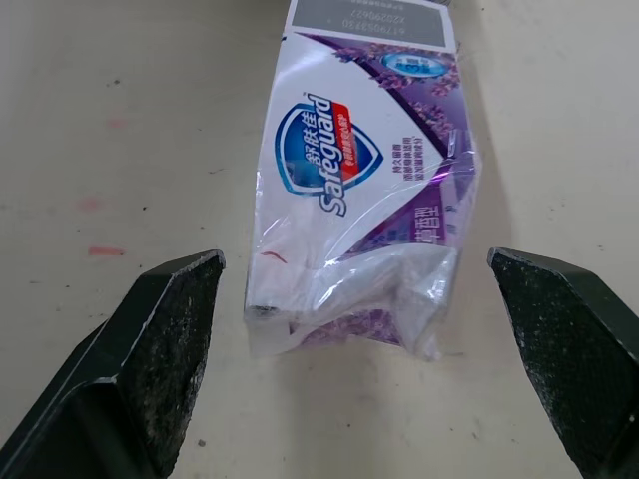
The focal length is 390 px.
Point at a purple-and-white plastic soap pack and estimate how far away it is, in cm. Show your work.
Pixel: (369, 165)
Edges: (258, 169), (475, 190)
Size in the image = √((475 − 258)² + (190 − 169)²) = 218 px
Physical size ≈ 6.0 cm
Distance = focal length × physical size ÷ size in the image = 390 × 6.0 ÷ 218 = 10.7 cm
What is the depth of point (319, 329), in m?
0.104
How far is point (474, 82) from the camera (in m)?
0.175
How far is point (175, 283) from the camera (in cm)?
7.3
